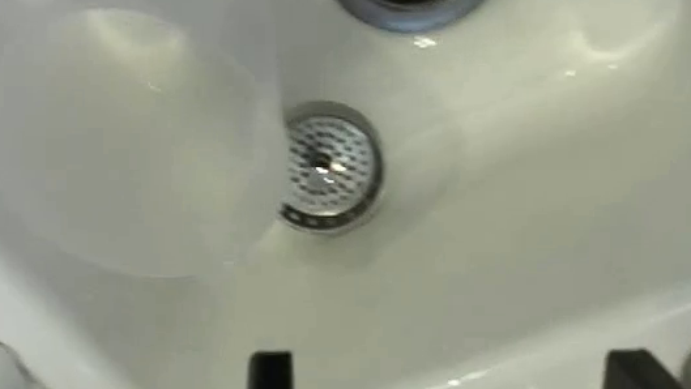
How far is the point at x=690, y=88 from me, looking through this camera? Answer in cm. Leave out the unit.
57.3
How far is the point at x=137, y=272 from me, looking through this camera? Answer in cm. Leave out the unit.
44.4
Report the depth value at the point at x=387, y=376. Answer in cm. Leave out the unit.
51.6
